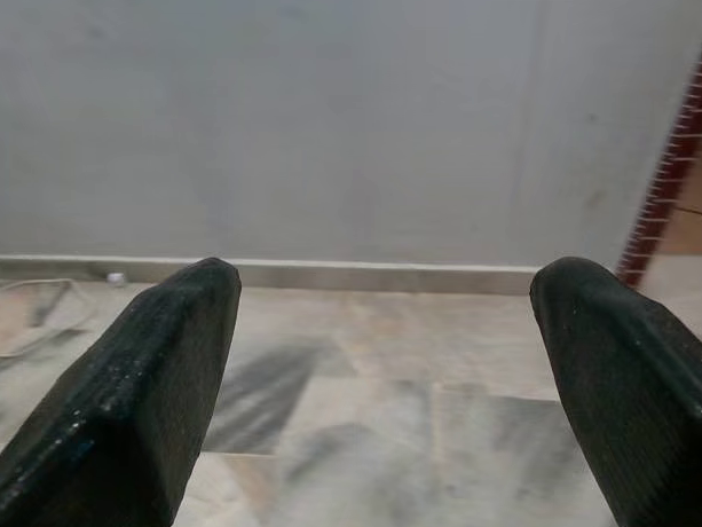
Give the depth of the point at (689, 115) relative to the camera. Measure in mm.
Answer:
Roughly 864 millimeters from the viewpoint.
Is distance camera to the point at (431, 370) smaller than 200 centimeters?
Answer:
Yes.
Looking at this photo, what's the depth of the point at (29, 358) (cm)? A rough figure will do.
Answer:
Roughly 107 centimeters from the viewpoint.
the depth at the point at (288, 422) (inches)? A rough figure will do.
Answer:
36 inches, roughly.
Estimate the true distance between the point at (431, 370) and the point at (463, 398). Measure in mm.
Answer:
Roughly 91 millimeters in a straight line.
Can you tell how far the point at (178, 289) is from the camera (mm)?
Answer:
Close to 77 millimeters.
